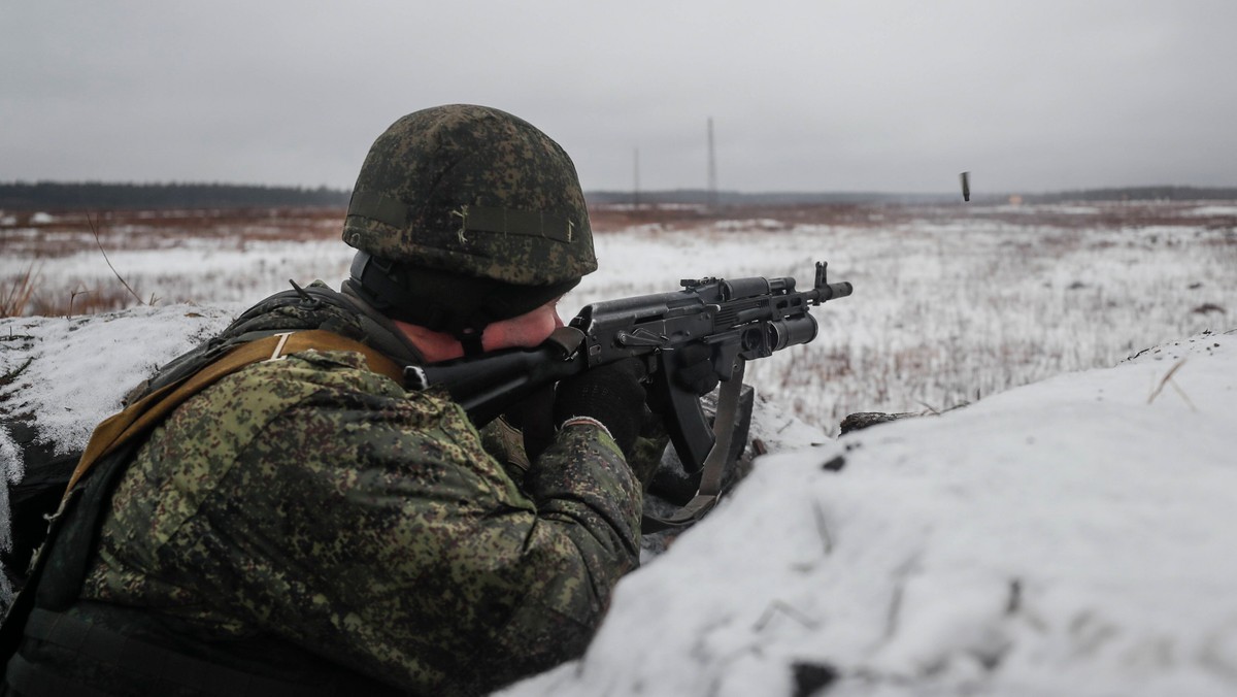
The physical width of the military helmet comes out to 0.238 metres.
The assault rifle near 657,343 has a depth from the camera of 1.129 metres.
